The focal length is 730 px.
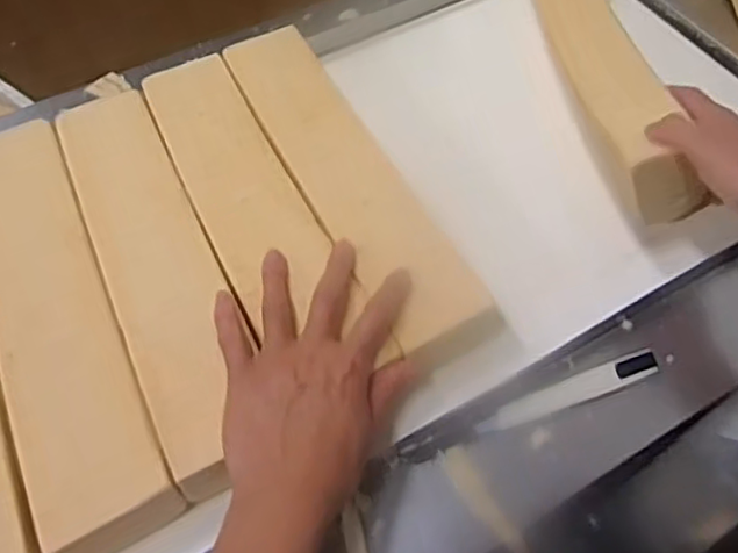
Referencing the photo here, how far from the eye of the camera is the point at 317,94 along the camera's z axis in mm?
656

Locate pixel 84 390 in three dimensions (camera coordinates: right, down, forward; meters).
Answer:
(-0.184, 0.070, 0.516)

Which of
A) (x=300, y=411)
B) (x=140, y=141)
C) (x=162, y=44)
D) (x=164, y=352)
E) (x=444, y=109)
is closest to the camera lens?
(x=300, y=411)

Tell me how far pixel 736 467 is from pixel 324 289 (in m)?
0.383

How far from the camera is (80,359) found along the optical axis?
52.6 cm

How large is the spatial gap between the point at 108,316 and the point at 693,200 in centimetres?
42.9

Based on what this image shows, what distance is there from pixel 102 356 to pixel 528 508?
300 millimetres

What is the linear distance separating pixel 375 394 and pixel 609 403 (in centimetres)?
17.2

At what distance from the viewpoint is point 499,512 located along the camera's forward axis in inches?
19.90

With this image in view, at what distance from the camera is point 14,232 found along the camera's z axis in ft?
1.916

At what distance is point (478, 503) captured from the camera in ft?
1.672

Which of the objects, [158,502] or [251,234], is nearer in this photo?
[158,502]

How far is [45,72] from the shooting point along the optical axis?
2.067m

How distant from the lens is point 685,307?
575mm

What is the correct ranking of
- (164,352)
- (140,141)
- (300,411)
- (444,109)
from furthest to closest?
1. (444,109)
2. (140,141)
3. (164,352)
4. (300,411)

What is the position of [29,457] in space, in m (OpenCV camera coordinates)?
(-0.206, 0.106, 0.497)

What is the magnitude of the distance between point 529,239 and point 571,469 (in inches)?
7.14

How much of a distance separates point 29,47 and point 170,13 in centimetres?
38.6

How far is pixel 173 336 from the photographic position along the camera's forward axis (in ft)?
1.752

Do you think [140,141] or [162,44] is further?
[162,44]

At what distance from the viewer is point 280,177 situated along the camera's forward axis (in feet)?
1.968

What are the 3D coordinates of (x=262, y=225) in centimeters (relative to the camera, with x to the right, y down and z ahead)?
(-8.0, -4.1, 57.2)

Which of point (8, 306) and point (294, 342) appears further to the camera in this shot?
point (8, 306)
